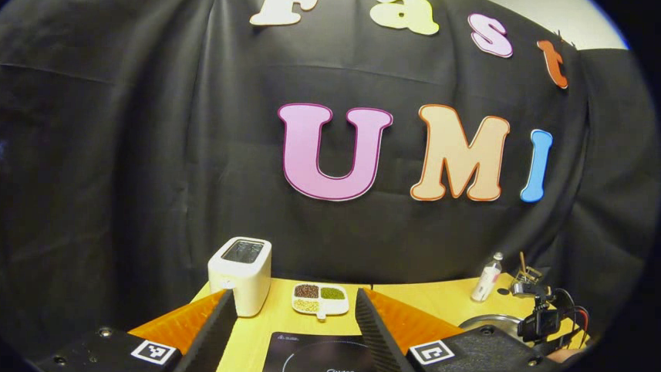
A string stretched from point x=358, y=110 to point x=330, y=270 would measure 22.0 in.
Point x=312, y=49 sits 24.9 in from the camera.
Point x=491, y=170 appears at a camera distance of 26.6 in.
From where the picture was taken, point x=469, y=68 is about 24.5 in away.
